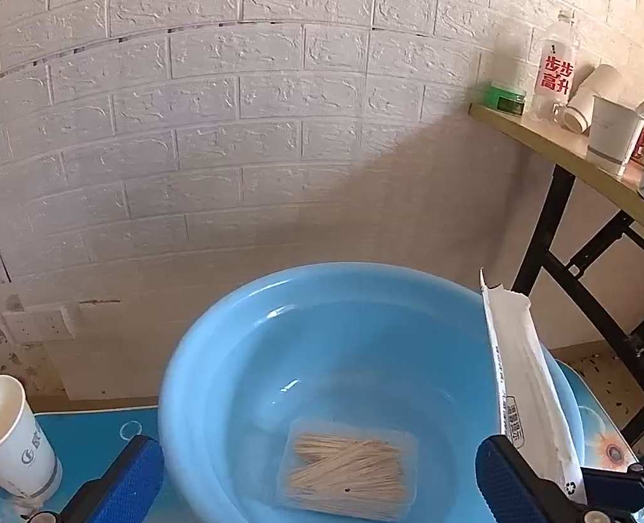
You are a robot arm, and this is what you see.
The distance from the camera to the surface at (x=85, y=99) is 491 mm.
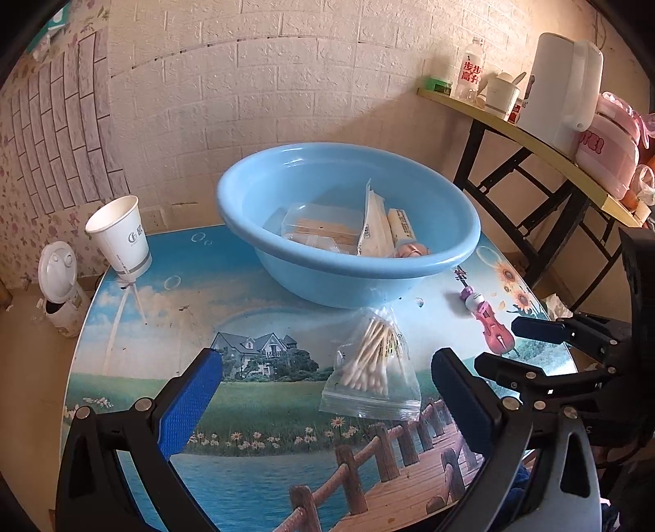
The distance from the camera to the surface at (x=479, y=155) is 587 mm.
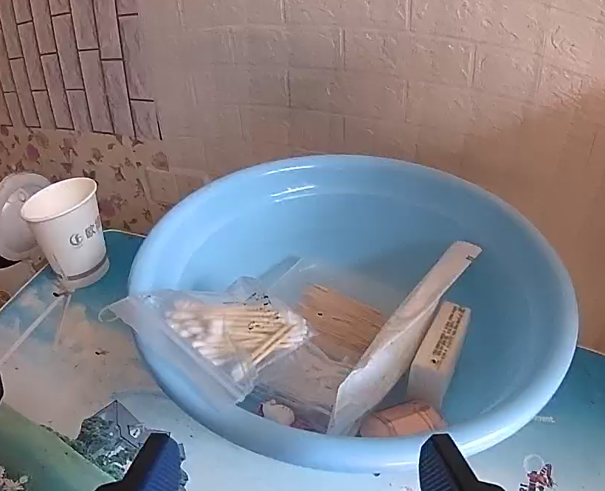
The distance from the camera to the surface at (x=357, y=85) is 688 mm.
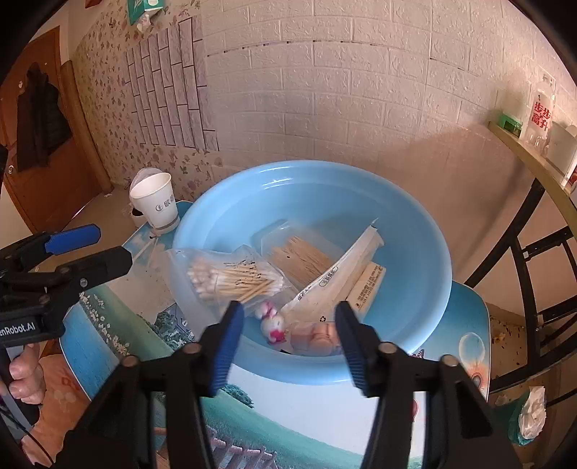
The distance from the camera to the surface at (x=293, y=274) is 250 mm.
